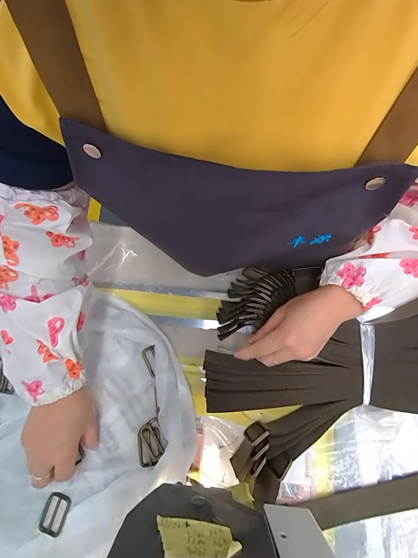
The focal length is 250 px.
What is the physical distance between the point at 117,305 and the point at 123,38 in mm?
307

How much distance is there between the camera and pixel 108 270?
0.396m

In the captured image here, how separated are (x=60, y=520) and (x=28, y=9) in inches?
19.34

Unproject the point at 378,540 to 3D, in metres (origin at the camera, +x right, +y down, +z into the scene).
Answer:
(0.215, 0.331, 0.320)

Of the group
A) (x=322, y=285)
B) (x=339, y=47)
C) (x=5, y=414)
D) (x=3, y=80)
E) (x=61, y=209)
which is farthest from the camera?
(x=5, y=414)

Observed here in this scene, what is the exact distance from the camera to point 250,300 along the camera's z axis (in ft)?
1.122

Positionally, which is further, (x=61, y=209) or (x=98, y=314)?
(x=98, y=314)

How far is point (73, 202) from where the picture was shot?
268 millimetres

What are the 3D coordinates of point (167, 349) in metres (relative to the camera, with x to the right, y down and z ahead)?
(-0.057, 0.097, 0.347)

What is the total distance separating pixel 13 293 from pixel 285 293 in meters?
0.322

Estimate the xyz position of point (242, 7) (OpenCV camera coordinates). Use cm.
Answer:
(1.6, -13.1, 12.2)

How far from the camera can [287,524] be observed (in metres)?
0.203

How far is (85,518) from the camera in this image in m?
0.311

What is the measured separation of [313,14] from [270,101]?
3.8 centimetres

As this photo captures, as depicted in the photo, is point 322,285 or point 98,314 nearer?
point 322,285

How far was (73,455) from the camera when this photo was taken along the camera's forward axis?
0.946ft

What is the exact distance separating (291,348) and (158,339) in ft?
0.575

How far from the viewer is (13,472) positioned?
0.319 metres

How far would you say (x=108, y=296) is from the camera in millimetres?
378

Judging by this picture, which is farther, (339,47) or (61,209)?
(61,209)

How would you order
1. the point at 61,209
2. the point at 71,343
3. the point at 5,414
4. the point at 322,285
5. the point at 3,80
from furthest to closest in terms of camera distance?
the point at 5,414 → the point at 322,285 → the point at 71,343 → the point at 61,209 → the point at 3,80

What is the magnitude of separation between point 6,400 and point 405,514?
544mm

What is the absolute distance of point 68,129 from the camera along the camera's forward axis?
0.166 m
